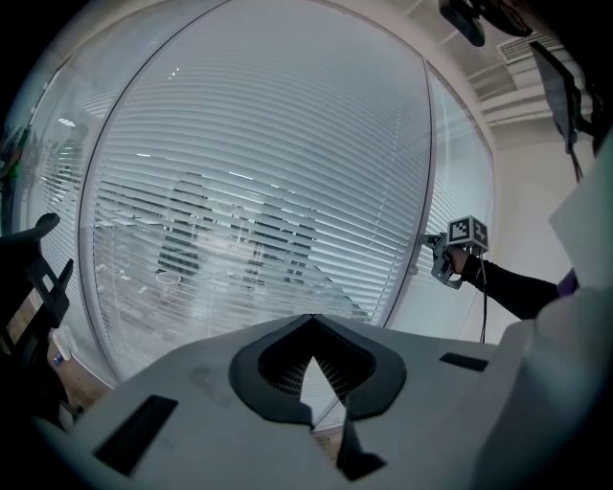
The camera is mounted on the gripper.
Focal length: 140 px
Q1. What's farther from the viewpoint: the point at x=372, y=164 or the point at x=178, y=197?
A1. point at x=372, y=164

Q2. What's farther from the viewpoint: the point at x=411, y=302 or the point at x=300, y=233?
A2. point at x=411, y=302

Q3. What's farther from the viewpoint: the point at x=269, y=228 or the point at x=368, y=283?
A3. point at x=368, y=283

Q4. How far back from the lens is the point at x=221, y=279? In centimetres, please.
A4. 27.9

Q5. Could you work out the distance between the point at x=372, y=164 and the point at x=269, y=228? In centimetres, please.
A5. 30.6

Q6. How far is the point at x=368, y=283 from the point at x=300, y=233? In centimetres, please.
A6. 24.2

